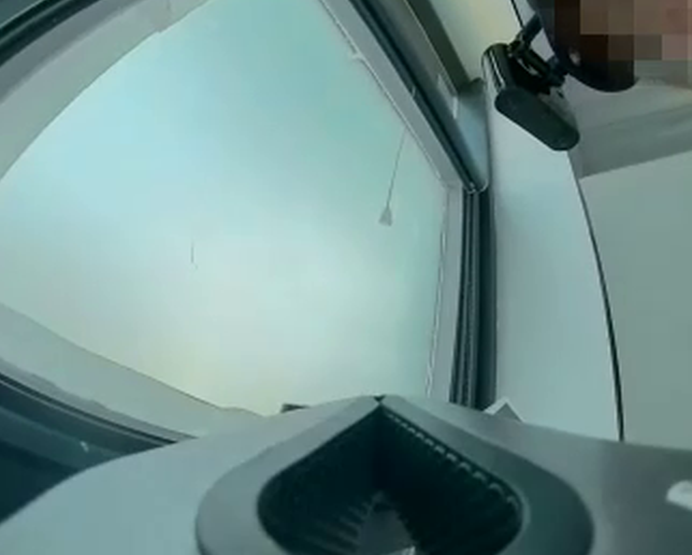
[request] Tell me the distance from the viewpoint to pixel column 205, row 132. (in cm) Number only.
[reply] 32.7
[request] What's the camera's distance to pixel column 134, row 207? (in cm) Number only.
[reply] 26.6
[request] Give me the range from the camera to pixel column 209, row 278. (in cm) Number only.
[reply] 32.0
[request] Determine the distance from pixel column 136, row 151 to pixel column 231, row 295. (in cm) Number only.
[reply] 17.1
